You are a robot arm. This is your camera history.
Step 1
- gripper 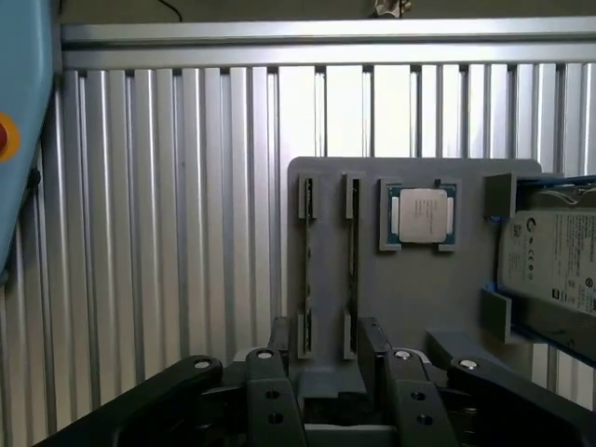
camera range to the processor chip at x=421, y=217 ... 11in
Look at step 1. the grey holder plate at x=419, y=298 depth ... 12in
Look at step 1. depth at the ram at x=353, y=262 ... 12in
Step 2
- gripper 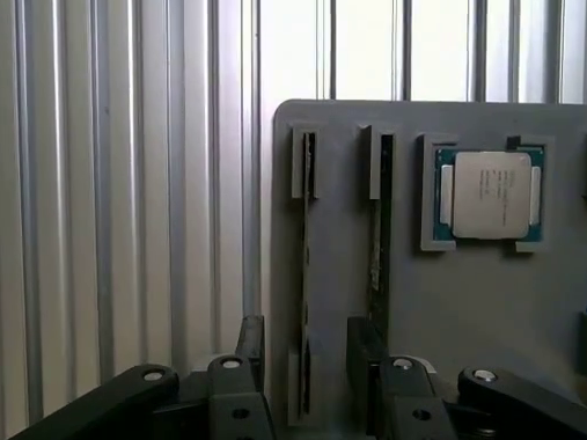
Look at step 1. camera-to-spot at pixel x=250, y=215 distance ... 12in
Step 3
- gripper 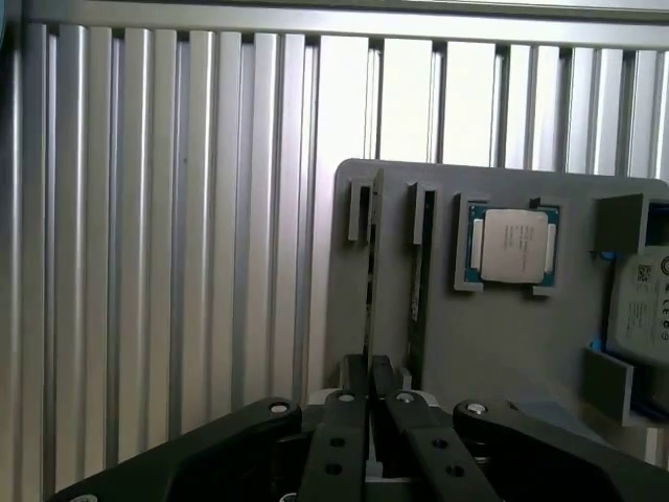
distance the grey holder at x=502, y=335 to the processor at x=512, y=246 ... 2in
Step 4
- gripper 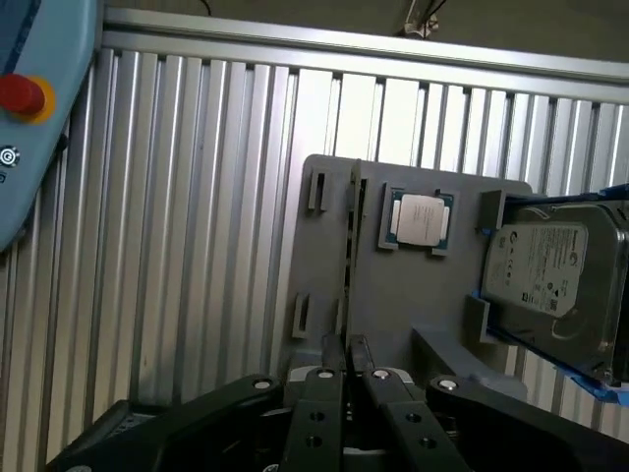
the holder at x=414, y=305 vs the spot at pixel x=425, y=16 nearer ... the holder at x=414, y=305
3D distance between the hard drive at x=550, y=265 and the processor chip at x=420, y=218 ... 4in
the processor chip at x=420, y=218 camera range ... 13in
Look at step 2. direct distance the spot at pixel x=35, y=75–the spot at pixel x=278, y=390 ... 8in
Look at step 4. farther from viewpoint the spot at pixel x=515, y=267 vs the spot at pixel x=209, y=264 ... the spot at pixel x=209, y=264
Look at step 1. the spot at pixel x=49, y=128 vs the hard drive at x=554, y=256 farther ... the spot at pixel x=49, y=128
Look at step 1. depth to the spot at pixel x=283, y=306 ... 12in
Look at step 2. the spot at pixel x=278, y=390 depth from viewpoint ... 10in
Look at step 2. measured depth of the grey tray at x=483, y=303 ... 10in
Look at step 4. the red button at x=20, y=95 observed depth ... 11in
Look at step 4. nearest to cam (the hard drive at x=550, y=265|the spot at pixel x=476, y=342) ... the hard drive at x=550, y=265
